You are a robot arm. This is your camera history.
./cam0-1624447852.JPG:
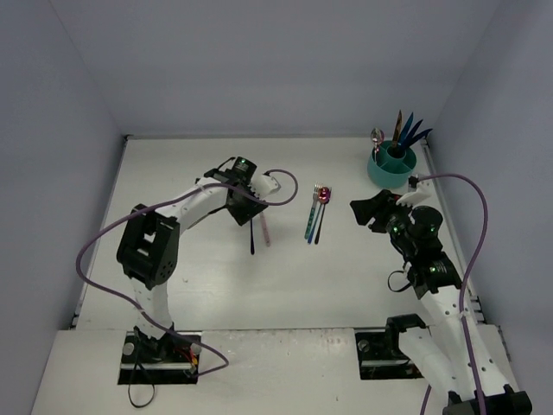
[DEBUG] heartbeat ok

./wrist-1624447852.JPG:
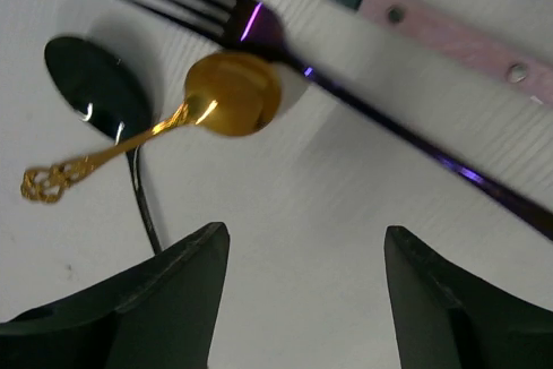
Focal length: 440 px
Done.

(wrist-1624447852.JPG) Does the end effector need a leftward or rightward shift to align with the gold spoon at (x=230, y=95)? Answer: left
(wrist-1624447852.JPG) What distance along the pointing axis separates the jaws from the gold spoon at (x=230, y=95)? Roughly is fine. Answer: approx. 45 millimetres
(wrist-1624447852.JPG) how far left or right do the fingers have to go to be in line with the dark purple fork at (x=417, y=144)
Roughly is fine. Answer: 43 millimetres right
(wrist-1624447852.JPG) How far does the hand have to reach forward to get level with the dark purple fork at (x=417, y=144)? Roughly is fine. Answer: approx. 41 millimetres
